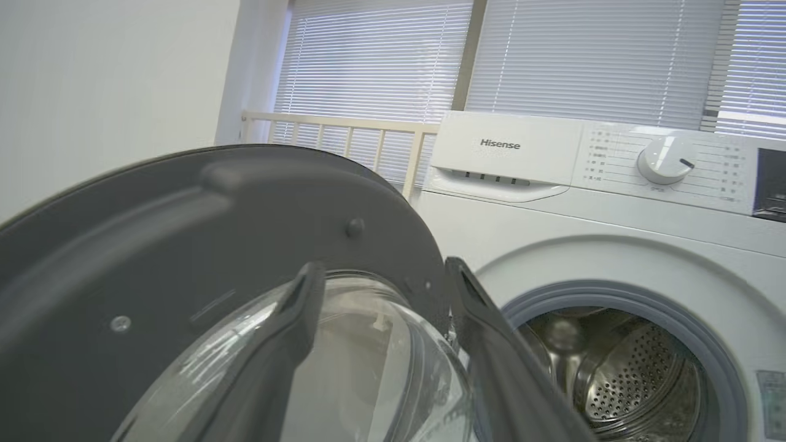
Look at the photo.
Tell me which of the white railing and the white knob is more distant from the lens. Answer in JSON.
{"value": "white railing"}
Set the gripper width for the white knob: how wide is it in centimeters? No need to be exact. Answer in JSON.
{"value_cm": 6}
